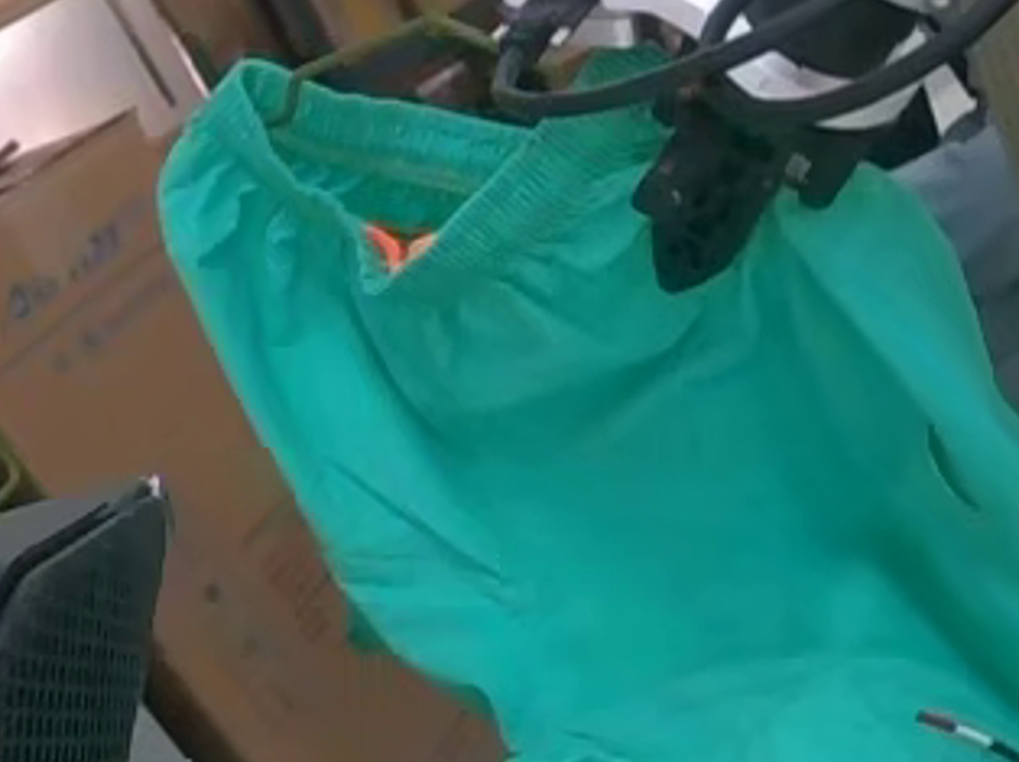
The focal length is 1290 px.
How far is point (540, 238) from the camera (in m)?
0.403
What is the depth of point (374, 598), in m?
0.446
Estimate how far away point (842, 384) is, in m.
0.398
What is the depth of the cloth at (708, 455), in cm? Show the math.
True size ≈ 22.1 cm
Opposite edges: (380, 636), (969, 313)
Apparent size = √((969 - 380)² + (636 - 313)²) = 672 px
Distance from the camera = focal length · true size / apparent size = 1290 · 22.1 / 672 = 42.4 cm
